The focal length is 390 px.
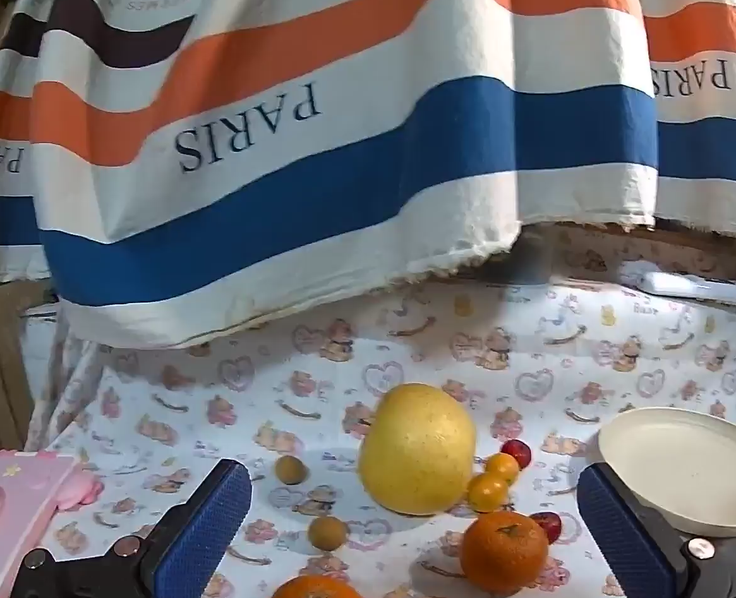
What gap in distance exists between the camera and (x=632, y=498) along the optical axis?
68mm

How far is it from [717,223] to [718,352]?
0.14 m

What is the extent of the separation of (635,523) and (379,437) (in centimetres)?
17.7

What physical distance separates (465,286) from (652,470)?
8.99 inches

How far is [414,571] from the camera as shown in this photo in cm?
18.4

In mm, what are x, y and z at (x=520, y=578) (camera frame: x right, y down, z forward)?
(76, 142, 149)

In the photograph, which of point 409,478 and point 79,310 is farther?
point 79,310

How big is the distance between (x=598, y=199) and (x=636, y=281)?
0.515 feet

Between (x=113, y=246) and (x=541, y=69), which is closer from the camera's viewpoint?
(x=541, y=69)

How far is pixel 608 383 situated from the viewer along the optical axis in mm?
303

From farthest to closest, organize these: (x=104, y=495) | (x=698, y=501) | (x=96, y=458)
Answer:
1. (x=96, y=458)
2. (x=104, y=495)
3. (x=698, y=501)

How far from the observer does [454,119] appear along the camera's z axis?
20.8cm

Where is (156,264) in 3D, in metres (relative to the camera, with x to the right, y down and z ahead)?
(-0.174, -0.033, 0.284)

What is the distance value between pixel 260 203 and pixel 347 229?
0.07 m

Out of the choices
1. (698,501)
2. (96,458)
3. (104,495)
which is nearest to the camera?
(698,501)

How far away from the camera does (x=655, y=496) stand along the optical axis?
0.20 m

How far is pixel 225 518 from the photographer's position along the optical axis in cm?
8.6

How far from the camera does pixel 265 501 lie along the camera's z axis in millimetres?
256

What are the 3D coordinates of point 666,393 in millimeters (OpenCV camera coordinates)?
(302, 87, 300)

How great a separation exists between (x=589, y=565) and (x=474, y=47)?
1.082 ft

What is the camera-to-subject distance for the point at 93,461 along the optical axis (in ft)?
1.05

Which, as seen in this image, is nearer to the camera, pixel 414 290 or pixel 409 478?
pixel 409 478

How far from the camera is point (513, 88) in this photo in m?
0.25
